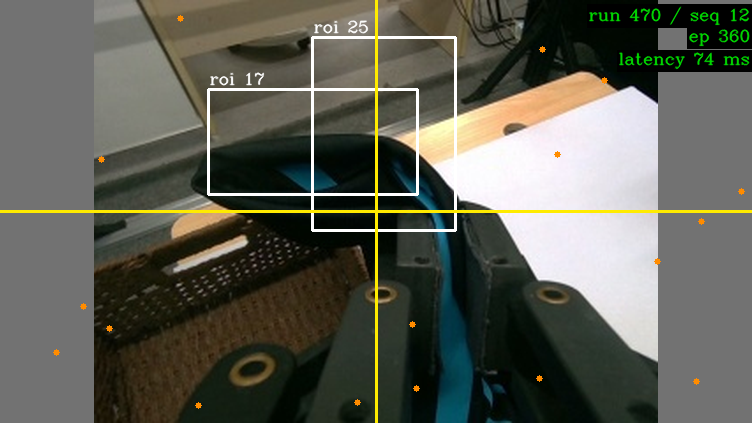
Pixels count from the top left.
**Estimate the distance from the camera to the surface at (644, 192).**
52.0 centimetres.

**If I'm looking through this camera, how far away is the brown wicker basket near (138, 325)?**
41.0 centimetres.

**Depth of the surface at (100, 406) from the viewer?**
35.5 centimetres.

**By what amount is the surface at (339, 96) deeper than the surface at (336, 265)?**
120.8 centimetres.

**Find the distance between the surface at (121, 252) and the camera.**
121.8 centimetres.

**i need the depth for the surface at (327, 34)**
198.1 centimetres.

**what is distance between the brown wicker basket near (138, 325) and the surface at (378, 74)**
156.3 centimetres.

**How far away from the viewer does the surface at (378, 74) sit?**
175.9 centimetres.

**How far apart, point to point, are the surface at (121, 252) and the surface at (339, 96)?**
99.1 centimetres.

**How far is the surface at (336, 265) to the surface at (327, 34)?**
181.9 centimetres.

